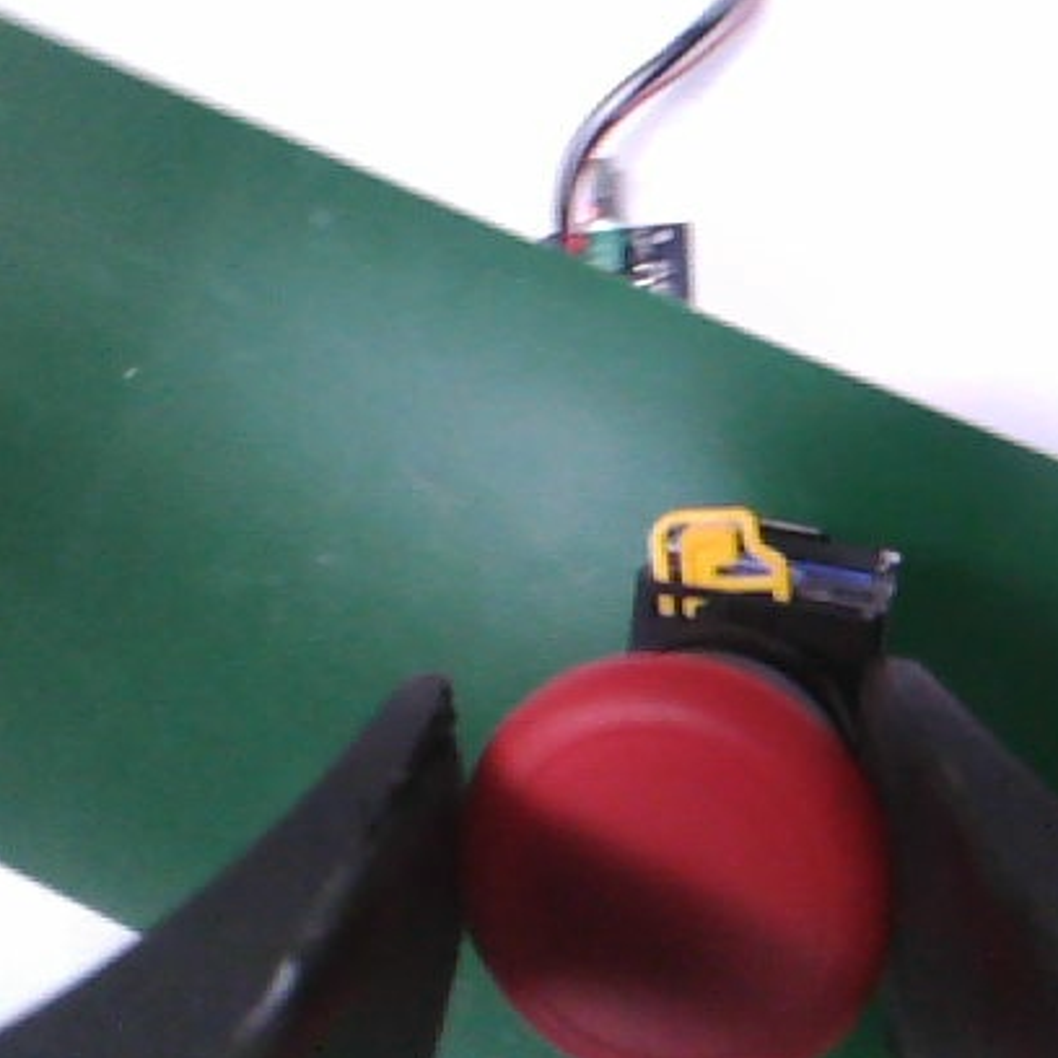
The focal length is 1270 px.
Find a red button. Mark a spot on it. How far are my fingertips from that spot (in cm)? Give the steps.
Where the fingertips would meet: at (686, 771), depth ≈ 11.7 cm
Red button: at (675, 838), depth ≈ 9.8 cm
Forward = object depth - fingertip depth = 9.8 - 11.7 = -1.9 cm
Right of the fingertips ≈ -0.1 cm
Down from the fingertips ≈ 0.0 cm
Distance = sqrt(forward^2 + right^2 + down^2) = sqrt((-1.9)^2 + (-0.1)^2 + 0.0^2) = 1.9 cm
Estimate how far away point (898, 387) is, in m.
0.297
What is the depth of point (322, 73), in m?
0.316
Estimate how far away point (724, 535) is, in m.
0.119
